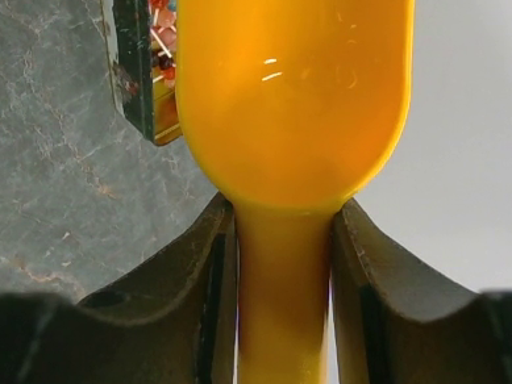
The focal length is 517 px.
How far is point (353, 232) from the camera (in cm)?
10.4
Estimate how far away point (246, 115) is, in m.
0.117
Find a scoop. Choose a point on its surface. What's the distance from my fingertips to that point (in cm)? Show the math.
Where the fingertips would meet: at (286, 192), depth ≈ 14.9 cm
Scoop: at (295, 2), depth ≈ 11.0 cm
Ahead = object depth - fingertip depth = 11.0 - 14.9 = -3.9 cm
Right of the fingertips ≈ 0.3 cm
Down from the fingertips ≈ -4.6 cm
Total distance = √(ahead² + right² + down²) = √((-3.9)² + 0.3² + (-4.6)²) = 6.0 cm
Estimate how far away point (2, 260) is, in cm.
45.4
